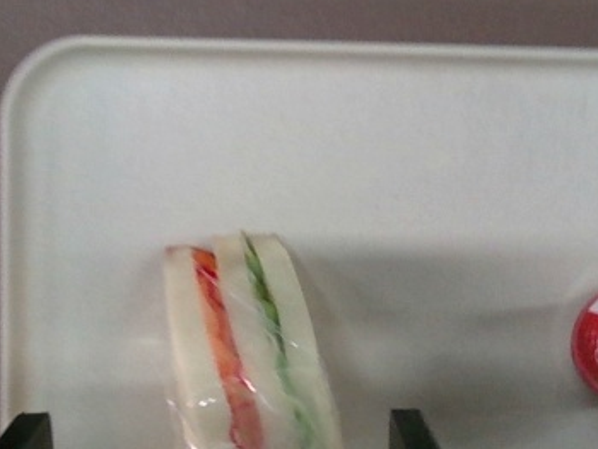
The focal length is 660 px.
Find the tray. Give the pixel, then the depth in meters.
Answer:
[431, 159], 0.268 meters

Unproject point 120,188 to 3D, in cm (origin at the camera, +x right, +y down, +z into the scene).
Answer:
(-7.2, -1.5, 26.3)

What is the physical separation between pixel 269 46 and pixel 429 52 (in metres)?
0.063

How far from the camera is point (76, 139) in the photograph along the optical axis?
10.25 inches

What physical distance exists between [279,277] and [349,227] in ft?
0.127

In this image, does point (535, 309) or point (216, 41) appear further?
point (535, 309)

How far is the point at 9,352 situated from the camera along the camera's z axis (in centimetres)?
26.3

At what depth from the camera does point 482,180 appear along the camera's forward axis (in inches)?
10.63

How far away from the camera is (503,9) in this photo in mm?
265

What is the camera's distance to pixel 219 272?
0.822ft

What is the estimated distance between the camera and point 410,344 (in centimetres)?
27.6

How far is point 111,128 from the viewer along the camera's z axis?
261 millimetres

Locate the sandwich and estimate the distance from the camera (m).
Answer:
(252, 400), 0.214 m

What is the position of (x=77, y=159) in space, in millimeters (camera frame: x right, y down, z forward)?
(-89, -26, 261)

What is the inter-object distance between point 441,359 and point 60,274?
159 millimetres

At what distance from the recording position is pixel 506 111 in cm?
26.7

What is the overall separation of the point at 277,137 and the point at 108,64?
0.074 m
